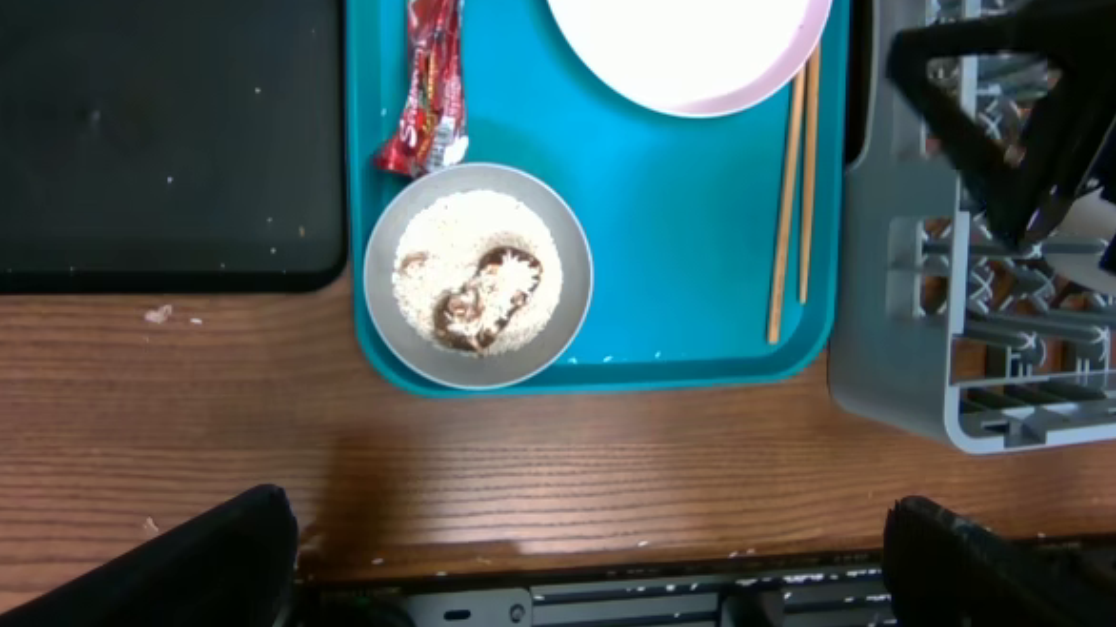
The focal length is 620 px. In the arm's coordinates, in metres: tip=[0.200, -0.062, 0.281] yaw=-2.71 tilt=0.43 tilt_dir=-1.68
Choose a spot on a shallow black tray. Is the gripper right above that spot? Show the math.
Shallow black tray: at (162, 119)
Where the gripper would land: (483, 319)
Error right in the picture ≈ -0.166 m
Error up in the picture ≈ 0.107 m
Picture right, in the arm's axes = (cos(yaw), sin(yaw)) = (cos(-2.71), sin(-2.71)) = (-0.908, -0.418)
Picture up, in the arm's axes = (-sin(yaw), cos(yaw)) = (0.418, -0.908)
Move = error right · picture right + error up · picture up = -0.166 · (-0.908, -0.418) + 0.107 · (0.418, -0.908) = (0.195, -0.028) m
New position = tip + move = (0.200, -0.062) + (0.195, -0.028) = (0.395, -0.090) m
Distance to move = √(0.195² + (-0.028)²) = 0.197 m
Lined up (within 0.02 m)? 0.197 ≥ 0.02, so no
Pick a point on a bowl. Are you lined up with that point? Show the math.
Bowl: at (478, 275)
Where the gripper would land: (483, 319)
Error right in the picture ≈ -0.002 m
Error up in the picture ≈ 0.025 m
Picture right, in the arm's axes = (cos(yaw), sin(yaw)) = (cos(-2.71), sin(-2.71)) = (-0.908, -0.418)
Picture up, in the arm's axes = (-sin(yaw), cos(yaw)) = (0.418, -0.908)
Move = error right · picture right + error up · picture up = -0.002 · (-0.908, -0.418) + 0.025 · (0.418, -0.908) = (0.012, -0.022) m
New position = tip + move = (0.200, -0.062) + (0.012, -0.022) = (0.212, -0.084) m
Distance to move = √(0.012² + (-0.022)²) = 0.025 m
Lined up (within 0.02 m)? 0.025 ≥ 0.02, so no
